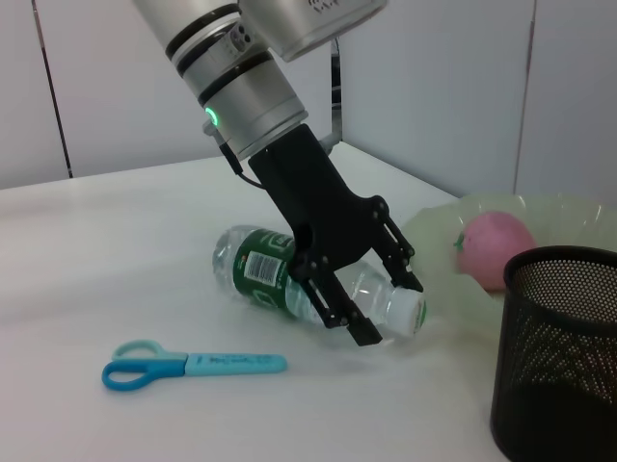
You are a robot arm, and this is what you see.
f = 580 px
Q1. How far is point [286, 144] away from point [8, 94]?
[A] 22.3 inches
[B] 10.2 inches
A1. A

Q2. does point [397, 423] sit closer to the lens than point [189, 218] does
[A] Yes
[B] No
A2. A

Q3. Tell which is farther away: point [286, 144] or point [8, 94].
[A] point [286, 144]
[B] point [8, 94]
A3. B

Q4. Can you measure point [543, 253] to point [189, 218]?
[A] 47.9 inches
[B] 28.5 inches
[C] 16.9 inches
A4. C

